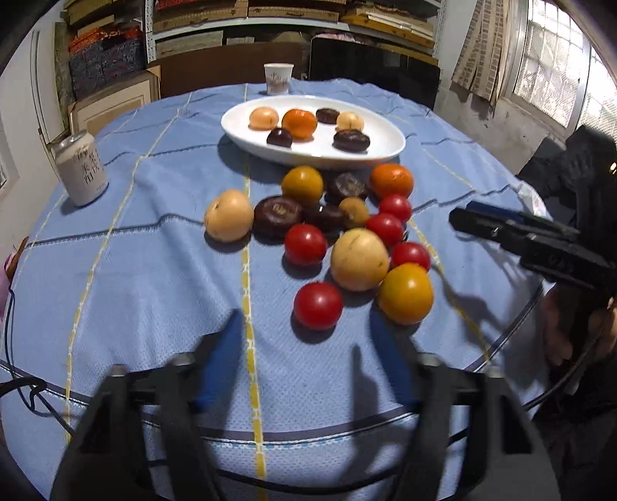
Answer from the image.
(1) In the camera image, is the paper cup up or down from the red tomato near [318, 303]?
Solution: Up
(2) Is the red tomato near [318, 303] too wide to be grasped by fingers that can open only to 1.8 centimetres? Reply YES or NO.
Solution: YES
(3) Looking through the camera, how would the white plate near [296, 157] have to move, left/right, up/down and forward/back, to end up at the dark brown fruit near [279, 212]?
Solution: 1 centimetre to the left / 6 centimetres down / 3 centimetres back
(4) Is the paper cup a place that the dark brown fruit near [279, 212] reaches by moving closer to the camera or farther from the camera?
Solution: Farther
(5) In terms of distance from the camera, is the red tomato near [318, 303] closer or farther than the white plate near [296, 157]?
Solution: Closer
